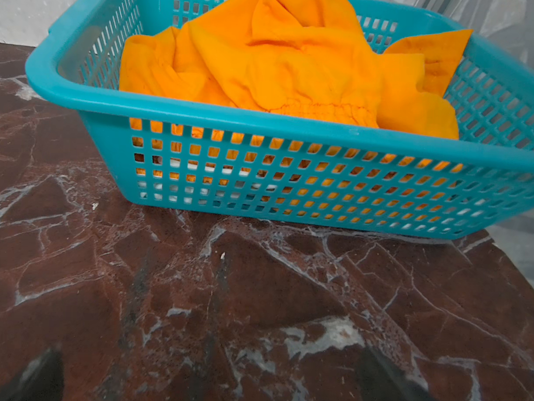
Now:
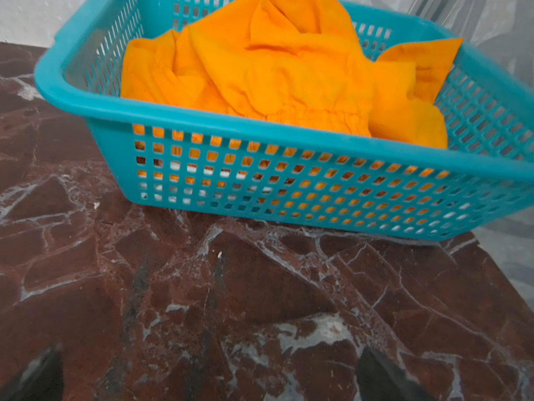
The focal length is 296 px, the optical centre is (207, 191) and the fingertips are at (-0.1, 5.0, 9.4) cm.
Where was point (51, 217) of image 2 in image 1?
[48, 219]
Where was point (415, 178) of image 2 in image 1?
[428, 173]
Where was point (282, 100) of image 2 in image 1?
[286, 95]
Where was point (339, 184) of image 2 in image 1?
[347, 180]
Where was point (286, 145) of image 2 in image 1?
[291, 138]
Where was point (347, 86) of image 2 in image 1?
[354, 79]
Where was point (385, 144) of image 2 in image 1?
[396, 135]
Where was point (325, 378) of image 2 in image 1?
[336, 385]
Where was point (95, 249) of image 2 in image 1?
[94, 251]
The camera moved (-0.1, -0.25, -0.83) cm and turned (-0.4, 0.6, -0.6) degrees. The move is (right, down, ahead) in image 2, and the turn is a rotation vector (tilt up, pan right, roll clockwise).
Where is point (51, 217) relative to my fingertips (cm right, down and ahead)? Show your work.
In image 1: (48, 219)
Lens distortion: small
Without the rotation = (48, 219) rotated by (0.4, -0.6, 0.6) degrees = (44, 215)
Parallax in x = 44 - 51 = -7 px, too small to triangulate
Depth ~ 21.8 cm
Right of the camera = (x - centre x) * depth / focal length = (51 - 207) * 21.8 / 296 = -11.5 cm
Down from the camera = (y - centre y) * depth / focal length = (217 - 191) * 21.8 / 296 = 1.9 cm
Offset = (right, down, depth) - fingertips = (-11.5, 1.9, 21.8) - (-0.1, 5.0, 9.4) = (-11.4, -3.1, 12.4) cm
Would closing now pinch that exact spot? no
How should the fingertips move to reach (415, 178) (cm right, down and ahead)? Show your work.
In image 1: (428, 173)
Lens distortion: small
Without the rotation = (428, 173) rotated by (0.4, -0.6, 0.6) degrees = (423, 173)
Parallax in x = 423 - 415 = 8 px, too small to triangulate
Depth ~ 17.7 cm
Right of the camera = (x - centre x) * depth / focal length = (415 - 207) * 17.7 / 296 = 12.4 cm
Down from the camera = (y - centre y) * depth / focal length = (178 - 191) * 17.7 / 296 = -0.8 cm
Offset = (right, down, depth) - fingertips = (12.4, -0.8, 17.7) - (-0.1, 5.0, 9.4) = (12.5, -5.8, 8.3) cm
Would closing now pinch that exact spot? no
